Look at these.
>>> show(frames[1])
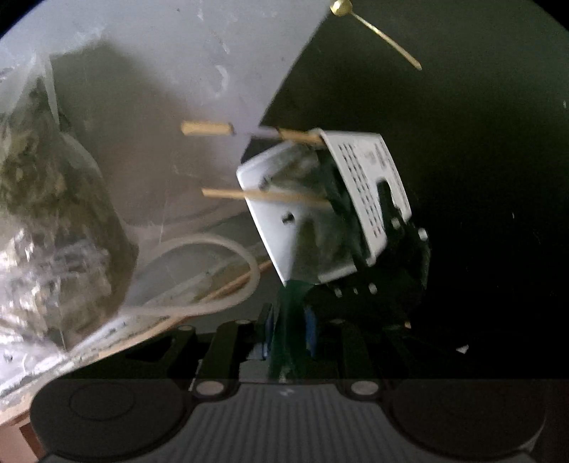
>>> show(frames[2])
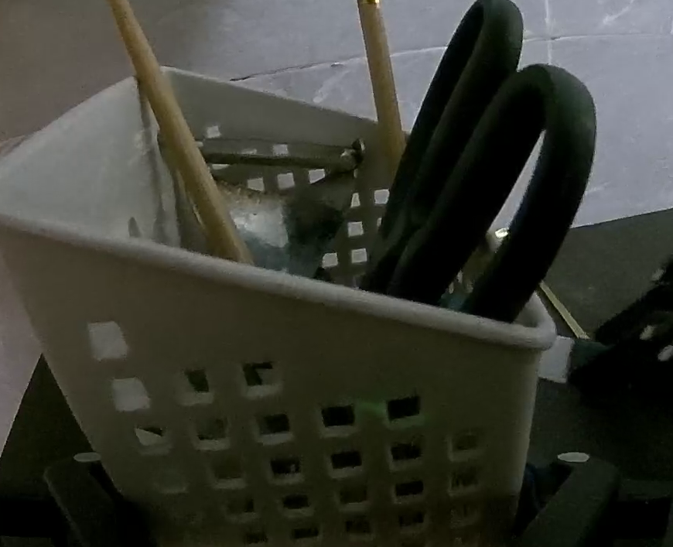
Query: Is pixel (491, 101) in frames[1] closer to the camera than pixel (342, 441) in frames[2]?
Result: No.
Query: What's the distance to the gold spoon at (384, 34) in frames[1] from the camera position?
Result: ~233 mm.
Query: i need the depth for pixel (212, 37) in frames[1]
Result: ~232 mm.
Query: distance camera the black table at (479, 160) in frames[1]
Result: ~233 mm.
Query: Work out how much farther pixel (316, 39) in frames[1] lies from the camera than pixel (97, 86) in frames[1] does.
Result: ~105 mm.
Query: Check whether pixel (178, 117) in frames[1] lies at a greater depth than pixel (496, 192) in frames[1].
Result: Yes.
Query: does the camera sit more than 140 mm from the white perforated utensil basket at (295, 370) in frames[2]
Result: No.
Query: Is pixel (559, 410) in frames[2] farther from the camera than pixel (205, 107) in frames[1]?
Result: No.
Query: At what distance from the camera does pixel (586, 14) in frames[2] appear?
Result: ~350 mm.
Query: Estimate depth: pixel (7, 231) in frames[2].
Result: ~66 mm.
